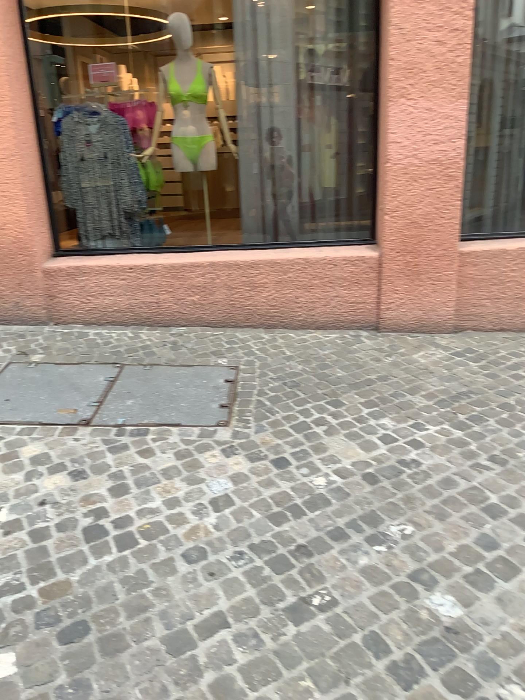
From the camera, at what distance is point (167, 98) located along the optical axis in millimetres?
4176

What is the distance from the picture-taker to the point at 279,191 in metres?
4.32

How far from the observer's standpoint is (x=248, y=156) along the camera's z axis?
4.23 meters

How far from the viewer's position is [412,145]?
369cm

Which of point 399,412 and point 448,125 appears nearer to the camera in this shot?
point 399,412

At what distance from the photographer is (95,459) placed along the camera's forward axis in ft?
8.54

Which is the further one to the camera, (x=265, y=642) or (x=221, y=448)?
(x=221, y=448)

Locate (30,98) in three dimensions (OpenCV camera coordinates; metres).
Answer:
(-1.58, -1.66, 3.97)

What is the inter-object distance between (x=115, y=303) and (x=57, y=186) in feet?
3.55

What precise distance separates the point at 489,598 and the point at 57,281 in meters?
3.34

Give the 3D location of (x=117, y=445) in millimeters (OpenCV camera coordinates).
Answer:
(-669, 481, 2707)

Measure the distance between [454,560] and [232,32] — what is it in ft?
12.0

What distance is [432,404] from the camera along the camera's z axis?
120 inches

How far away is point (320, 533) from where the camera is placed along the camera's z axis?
7.04 feet

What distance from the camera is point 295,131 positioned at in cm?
420

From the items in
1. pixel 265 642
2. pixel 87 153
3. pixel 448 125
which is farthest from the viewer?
pixel 87 153

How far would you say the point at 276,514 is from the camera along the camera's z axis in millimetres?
2250

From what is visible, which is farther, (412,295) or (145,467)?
(412,295)

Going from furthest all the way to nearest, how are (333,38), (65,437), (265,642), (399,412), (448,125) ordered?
(333,38), (448,125), (399,412), (65,437), (265,642)

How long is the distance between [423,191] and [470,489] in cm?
214

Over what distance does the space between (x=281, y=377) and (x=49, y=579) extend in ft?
5.73

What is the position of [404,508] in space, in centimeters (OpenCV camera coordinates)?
(56, 65, 226)

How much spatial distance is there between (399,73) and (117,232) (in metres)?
2.32
